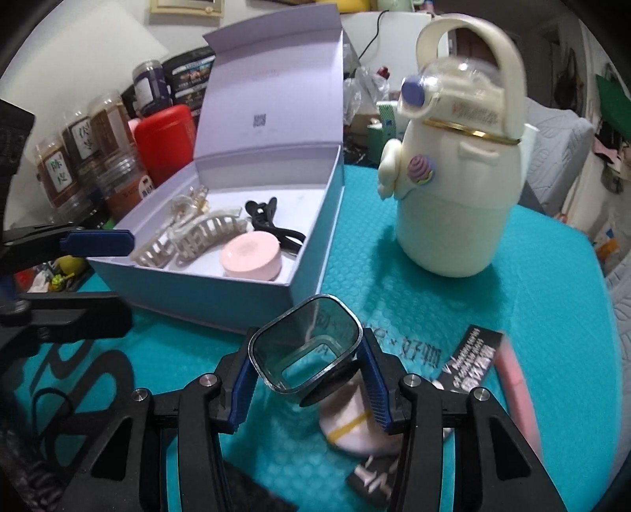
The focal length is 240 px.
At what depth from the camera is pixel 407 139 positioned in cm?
13.3

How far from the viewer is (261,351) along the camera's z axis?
0.10m

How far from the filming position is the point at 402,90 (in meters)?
0.11

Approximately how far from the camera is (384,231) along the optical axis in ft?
0.74

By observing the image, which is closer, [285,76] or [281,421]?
[281,421]

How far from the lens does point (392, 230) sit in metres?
0.23

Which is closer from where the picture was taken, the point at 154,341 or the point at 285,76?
the point at 154,341

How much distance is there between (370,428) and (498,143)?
16.2cm

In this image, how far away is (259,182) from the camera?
0.32 m

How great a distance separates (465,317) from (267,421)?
150 millimetres

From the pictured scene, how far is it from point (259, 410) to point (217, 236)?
171 mm

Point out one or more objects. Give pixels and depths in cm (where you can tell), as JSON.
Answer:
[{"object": "black printed packet", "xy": [473, 362], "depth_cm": 10.6}, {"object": "box", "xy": [221, 291], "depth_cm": 13.2}, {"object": "white cartoon bottle", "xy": [454, 189], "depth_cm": 11.9}, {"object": "pink strip", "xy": [513, 378]}]

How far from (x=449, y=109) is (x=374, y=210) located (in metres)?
0.16

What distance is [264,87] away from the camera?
0.27 meters

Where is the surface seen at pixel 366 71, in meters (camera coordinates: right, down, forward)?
(0.101, -0.358, 0.323)

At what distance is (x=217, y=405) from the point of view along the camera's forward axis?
6.7 cm

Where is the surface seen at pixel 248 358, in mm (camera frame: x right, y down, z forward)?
(-26, 37, 93)

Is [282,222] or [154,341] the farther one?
[282,222]
